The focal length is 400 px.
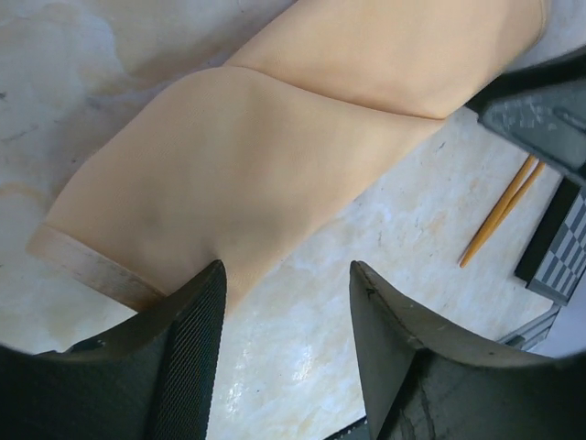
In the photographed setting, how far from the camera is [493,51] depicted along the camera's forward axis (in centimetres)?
21.2

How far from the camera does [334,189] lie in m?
0.171

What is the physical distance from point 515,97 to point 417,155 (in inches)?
2.29

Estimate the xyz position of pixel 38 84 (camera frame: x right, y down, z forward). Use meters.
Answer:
(-0.068, -0.036, 0.103)

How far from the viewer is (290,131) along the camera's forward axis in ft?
0.474

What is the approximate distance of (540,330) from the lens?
2.371ft

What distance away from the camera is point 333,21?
0.145 meters

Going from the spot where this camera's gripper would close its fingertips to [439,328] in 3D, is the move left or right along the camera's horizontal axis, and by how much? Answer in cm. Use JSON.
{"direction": "right", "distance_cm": 3.4}

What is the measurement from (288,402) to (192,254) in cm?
15.2

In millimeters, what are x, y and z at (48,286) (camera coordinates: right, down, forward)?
(-78, 21, 124)

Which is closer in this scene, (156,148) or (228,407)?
(156,148)

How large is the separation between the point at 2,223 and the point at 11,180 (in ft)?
0.043

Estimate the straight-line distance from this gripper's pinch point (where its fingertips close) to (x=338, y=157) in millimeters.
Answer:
52

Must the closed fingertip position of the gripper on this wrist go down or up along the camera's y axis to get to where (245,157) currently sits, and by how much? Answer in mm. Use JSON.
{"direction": "up", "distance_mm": 41}

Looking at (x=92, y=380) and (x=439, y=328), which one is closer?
(x=92, y=380)

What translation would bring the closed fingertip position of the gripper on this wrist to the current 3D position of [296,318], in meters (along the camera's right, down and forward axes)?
(0.004, 0.035, 0.071)

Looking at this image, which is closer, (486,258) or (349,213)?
(349,213)

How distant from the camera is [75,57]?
0.349 feet

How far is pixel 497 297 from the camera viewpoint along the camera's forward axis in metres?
0.464

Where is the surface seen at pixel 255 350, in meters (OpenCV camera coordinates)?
(-0.019, 0.068, 0.206)

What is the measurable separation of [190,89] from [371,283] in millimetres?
80

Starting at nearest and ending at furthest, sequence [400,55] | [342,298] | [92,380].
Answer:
1. [92,380]
2. [400,55]
3. [342,298]

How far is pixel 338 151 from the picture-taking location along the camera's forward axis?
16.3cm

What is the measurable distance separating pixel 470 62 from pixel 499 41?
1.01 inches

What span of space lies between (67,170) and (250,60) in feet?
0.219

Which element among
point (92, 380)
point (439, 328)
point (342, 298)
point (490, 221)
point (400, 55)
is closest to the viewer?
point (92, 380)

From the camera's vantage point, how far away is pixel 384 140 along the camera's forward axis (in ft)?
0.580
